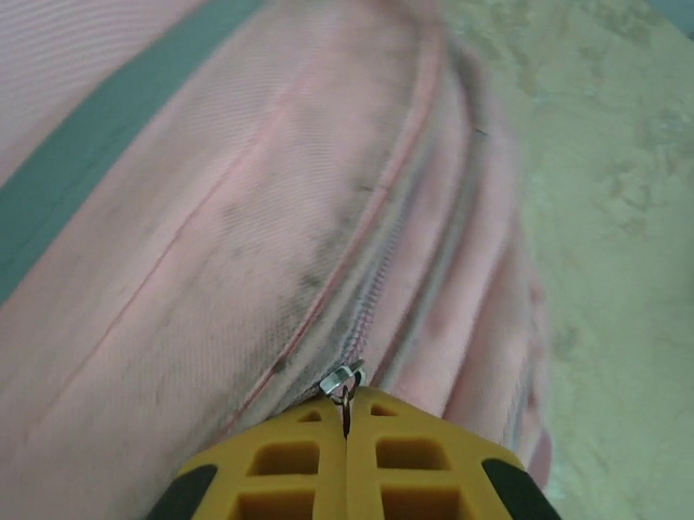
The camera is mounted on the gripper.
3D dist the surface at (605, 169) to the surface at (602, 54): 4.1 inches
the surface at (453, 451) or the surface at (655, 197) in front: the surface at (453, 451)
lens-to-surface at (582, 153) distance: 10.8 inches
